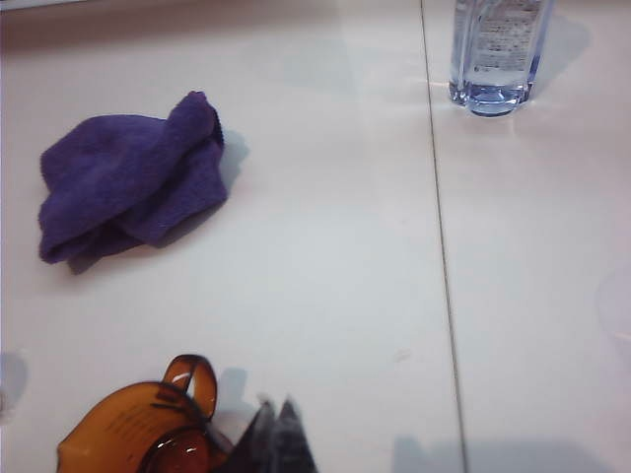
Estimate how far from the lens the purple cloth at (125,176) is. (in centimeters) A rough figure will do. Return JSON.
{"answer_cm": 29}
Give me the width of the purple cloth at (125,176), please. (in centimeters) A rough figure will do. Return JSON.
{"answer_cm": 12}
